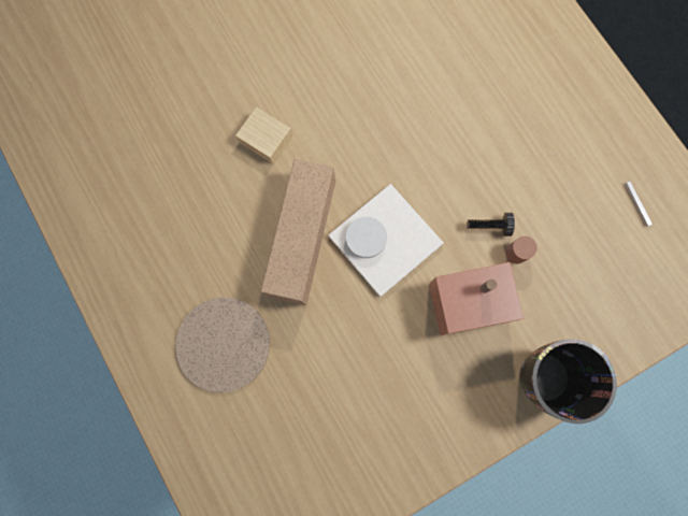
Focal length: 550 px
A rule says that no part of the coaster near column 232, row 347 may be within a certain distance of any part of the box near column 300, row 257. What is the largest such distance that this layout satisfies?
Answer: 1.8 cm
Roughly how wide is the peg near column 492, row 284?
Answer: 0.9 cm
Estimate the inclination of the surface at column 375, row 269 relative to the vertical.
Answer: 90 degrees
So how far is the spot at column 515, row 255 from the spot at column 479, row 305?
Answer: 6.9 cm
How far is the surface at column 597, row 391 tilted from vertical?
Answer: 5 degrees
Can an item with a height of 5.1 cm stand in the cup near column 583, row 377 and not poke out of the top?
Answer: yes
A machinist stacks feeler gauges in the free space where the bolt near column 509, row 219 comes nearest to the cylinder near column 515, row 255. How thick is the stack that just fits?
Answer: 0.5 cm
